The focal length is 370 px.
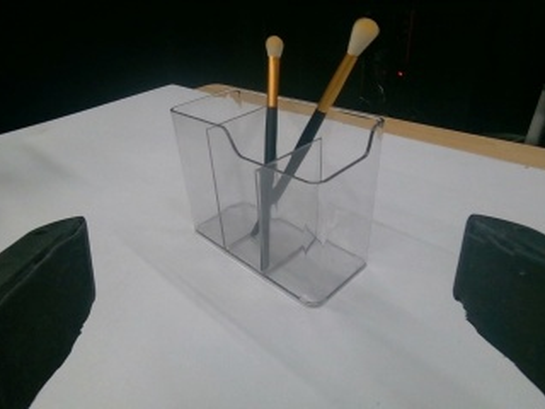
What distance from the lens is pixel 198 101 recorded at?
261mm

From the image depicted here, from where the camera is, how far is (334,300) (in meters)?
0.232

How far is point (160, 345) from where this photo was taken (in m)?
0.207

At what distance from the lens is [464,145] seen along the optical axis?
45.5 cm

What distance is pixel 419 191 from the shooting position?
1.100ft

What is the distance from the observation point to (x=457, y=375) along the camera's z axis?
18.8 cm

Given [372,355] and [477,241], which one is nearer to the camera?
[477,241]

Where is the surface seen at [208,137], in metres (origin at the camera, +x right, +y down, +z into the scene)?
(-0.039, -0.041, 0.224)

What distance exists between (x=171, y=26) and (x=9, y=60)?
1.572 feet

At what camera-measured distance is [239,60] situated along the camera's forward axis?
136.8 centimetres

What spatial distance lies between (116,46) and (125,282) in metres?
1.010

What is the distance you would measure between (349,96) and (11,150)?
5.128 ft

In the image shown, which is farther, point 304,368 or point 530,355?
point 304,368

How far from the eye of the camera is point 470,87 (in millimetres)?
1609

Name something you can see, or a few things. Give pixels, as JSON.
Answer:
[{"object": "clear plastic organiser box", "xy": [280, 195]}]

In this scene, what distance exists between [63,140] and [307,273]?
441 mm

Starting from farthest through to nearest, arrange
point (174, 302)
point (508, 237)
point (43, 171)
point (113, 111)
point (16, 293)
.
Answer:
1. point (113, 111)
2. point (43, 171)
3. point (174, 302)
4. point (508, 237)
5. point (16, 293)

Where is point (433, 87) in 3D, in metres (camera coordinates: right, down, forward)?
(0.764, -0.559, 1.840)
